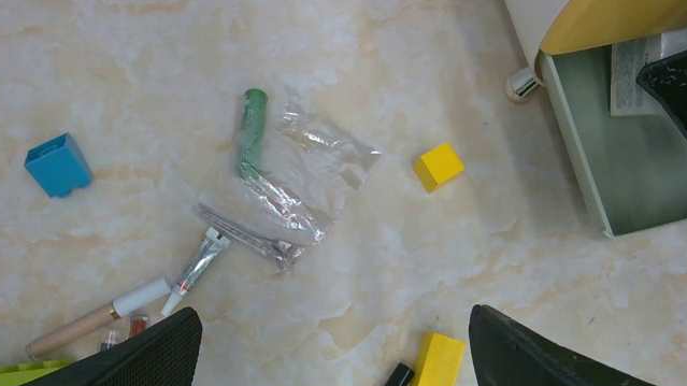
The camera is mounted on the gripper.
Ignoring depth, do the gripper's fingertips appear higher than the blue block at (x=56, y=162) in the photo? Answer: no
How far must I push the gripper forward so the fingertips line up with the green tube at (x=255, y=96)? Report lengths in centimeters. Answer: approximately 23.9 cm
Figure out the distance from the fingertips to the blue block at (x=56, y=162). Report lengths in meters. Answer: approximately 0.275 m
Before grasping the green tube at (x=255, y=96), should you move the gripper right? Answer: no
